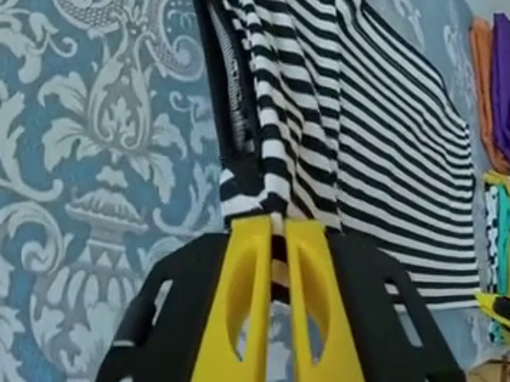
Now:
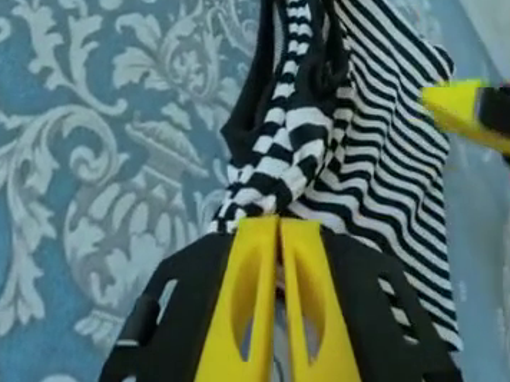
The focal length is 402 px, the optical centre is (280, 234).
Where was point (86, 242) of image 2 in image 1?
[51, 326]
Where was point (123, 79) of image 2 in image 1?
[55, 157]
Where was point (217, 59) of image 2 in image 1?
[147, 98]
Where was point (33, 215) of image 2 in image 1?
[3, 317]
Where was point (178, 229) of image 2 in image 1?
[126, 289]
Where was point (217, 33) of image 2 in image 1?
[145, 66]
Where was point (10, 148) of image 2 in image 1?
out of view
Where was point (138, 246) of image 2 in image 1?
[94, 316]
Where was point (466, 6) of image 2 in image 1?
out of view
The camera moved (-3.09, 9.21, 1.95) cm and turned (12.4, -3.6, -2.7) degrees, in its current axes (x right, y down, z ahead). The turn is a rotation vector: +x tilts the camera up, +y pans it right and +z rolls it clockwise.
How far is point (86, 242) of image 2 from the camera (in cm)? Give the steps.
Match in image 1: (51, 326)
Lens distortion: too large to triangulate
Estimated depth ≈ 19.0 cm
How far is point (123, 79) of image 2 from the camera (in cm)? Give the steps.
Match in image 1: (55, 157)
Lens distortion: too large to triangulate
Estimated depth ≈ 22.7 cm
